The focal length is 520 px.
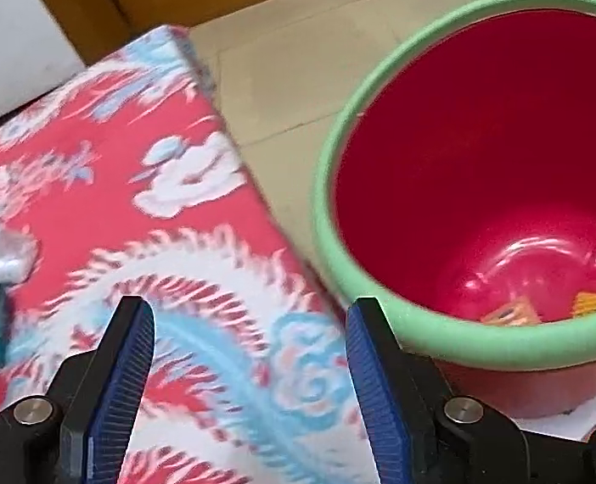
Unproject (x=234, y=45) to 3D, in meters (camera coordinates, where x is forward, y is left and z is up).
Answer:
(1.522, 0.190, 0.601)

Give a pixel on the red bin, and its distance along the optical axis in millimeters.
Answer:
[521,189], 435 millimeters

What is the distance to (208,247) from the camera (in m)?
0.252

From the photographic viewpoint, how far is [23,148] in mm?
401

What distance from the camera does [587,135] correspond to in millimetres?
360

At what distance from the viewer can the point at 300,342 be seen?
7.97 inches

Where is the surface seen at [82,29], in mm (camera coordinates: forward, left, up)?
(1413, 655, 642)

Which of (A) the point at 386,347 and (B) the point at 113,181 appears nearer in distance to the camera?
(A) the point at 386,347

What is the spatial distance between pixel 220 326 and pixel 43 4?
1.481 metres

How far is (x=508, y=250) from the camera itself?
46.9cm

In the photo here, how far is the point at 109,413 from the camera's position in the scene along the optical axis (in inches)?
3.30

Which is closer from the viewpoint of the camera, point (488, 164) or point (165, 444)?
point (165, 444)

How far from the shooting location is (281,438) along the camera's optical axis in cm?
18.1

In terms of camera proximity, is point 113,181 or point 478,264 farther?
point 478,264

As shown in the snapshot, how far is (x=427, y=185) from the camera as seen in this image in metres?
0.407

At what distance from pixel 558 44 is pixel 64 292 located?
0.350 m

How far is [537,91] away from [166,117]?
10.65 inches
